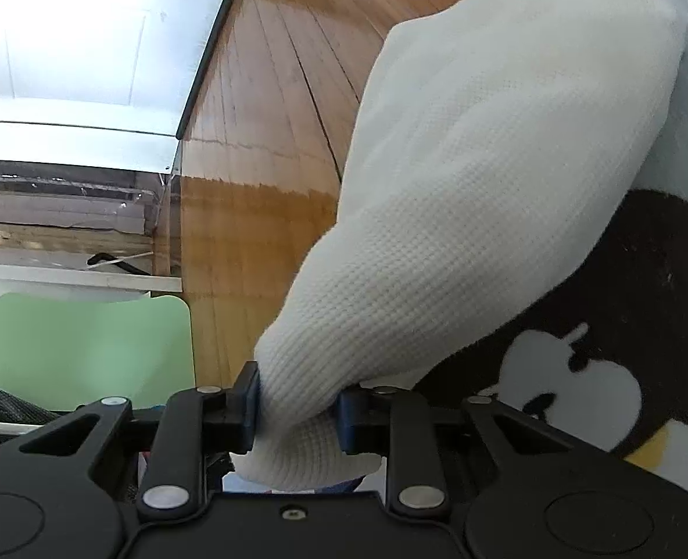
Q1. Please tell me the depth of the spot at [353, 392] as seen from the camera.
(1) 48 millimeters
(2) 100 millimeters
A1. 2

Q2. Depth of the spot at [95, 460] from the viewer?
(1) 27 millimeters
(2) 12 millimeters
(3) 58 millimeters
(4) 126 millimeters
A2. 3

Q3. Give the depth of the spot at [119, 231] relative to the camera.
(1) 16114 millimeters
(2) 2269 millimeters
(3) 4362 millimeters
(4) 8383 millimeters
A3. 2

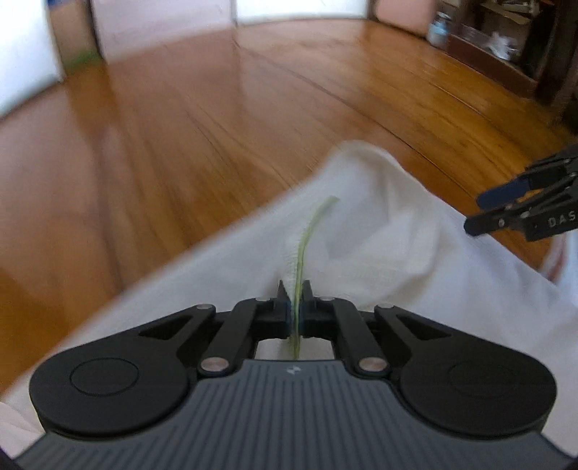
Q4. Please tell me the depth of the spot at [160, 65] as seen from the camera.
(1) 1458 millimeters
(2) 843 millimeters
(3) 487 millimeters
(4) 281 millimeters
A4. 3

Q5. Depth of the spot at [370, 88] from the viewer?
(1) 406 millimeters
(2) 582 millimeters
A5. 1

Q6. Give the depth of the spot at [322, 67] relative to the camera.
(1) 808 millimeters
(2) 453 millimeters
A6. 2

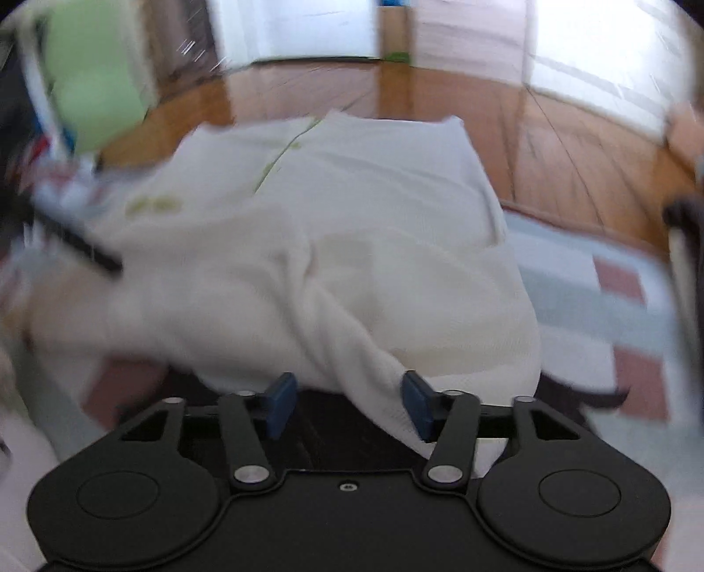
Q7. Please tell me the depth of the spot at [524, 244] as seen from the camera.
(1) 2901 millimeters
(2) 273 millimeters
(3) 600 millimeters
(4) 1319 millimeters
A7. 2

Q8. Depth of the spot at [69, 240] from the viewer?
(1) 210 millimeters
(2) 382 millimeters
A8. 1

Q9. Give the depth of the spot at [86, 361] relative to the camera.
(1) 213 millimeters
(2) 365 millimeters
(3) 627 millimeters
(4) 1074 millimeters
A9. 1

